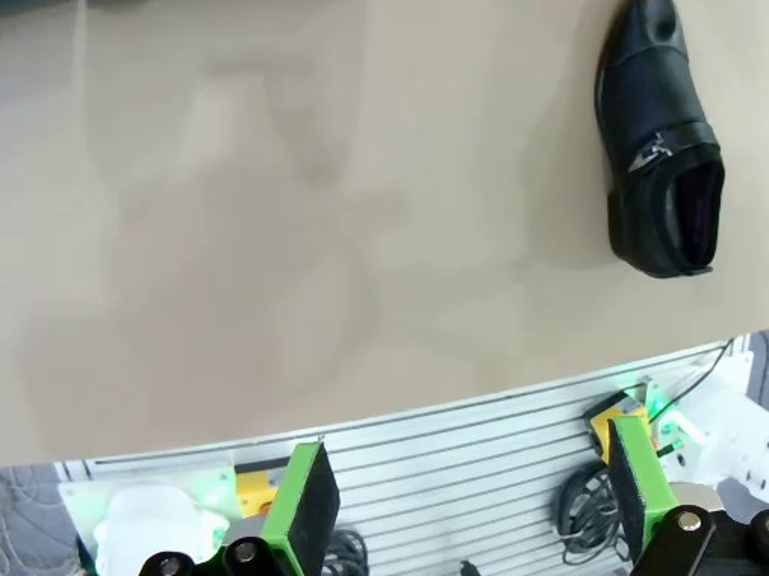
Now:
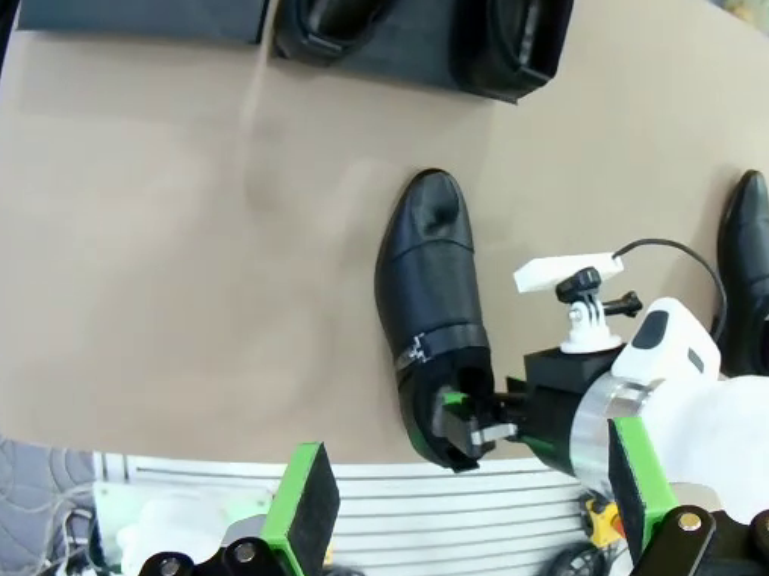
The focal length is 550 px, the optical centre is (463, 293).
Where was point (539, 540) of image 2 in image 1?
[547, 465]
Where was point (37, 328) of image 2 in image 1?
out of view
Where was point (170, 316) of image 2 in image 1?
[52, 310]
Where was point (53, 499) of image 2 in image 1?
hidden
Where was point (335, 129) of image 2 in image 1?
[175, 55]
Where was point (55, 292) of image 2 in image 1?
out of view
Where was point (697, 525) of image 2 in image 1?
on the gripper
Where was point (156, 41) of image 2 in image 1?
out of view
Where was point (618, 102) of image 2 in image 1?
out of view
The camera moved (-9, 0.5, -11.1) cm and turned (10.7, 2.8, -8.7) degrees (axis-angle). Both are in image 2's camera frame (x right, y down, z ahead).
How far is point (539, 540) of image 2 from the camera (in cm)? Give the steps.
In image 1: (547, 465)
Lens distortion: too large to triangulate
Depth ≈ 83.3 cm
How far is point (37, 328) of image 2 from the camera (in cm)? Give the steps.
In image 1: out of view, so can't triangulate
Depth ≈ 40.2 cm
